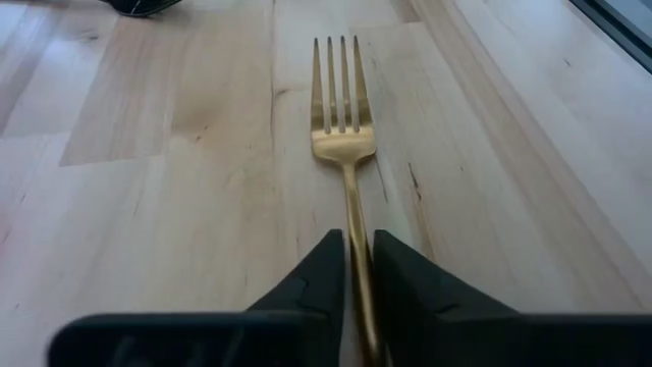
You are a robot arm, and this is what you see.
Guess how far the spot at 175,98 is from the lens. approx. 14.9 cm
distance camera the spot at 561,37 approx. 16.9 cm
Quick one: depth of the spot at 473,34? approx. 17.2 cm
